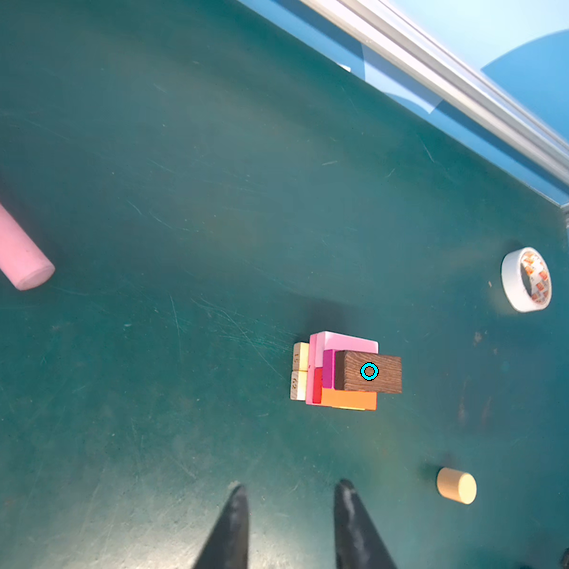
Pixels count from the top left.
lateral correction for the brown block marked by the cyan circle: Right.
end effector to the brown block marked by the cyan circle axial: 144 millimeters.
